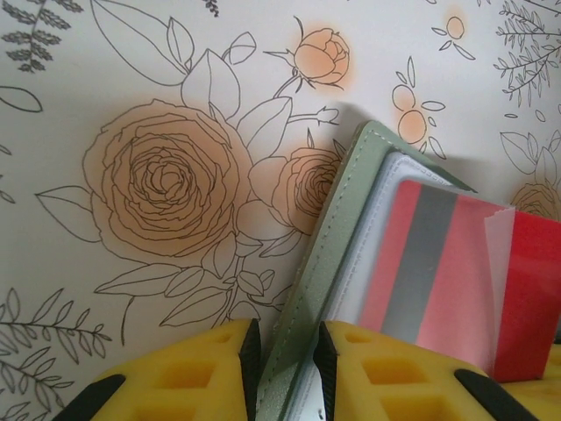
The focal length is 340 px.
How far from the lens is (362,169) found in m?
0.099

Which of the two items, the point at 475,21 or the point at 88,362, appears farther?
the point at 475,21

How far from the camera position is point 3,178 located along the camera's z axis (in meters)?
0.072

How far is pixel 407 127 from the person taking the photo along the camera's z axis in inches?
4.52

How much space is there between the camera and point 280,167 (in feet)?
0.318

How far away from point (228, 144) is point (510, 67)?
12.1 centimetres

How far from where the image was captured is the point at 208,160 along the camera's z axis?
8.9cm

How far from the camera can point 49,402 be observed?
0.250 feet

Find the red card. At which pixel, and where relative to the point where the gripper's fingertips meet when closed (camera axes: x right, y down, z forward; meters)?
[456,281], offset (0.050, -0.013, 0.007)

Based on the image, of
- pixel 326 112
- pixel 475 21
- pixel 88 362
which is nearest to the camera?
pixel 88 362

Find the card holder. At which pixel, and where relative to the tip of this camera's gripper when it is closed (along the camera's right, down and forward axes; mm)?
(333, 238), offset (12, -27, 3)

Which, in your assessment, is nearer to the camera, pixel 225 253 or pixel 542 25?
pixel 225 253

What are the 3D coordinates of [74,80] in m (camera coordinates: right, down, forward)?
(-0.047, -0.030, 0.077)

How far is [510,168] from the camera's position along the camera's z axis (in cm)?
13.6

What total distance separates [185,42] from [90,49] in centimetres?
2.2

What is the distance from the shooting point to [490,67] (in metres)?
0.130

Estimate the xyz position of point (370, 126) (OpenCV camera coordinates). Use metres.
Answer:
(0.025, -0.025, 0.100)

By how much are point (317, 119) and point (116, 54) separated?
55mm
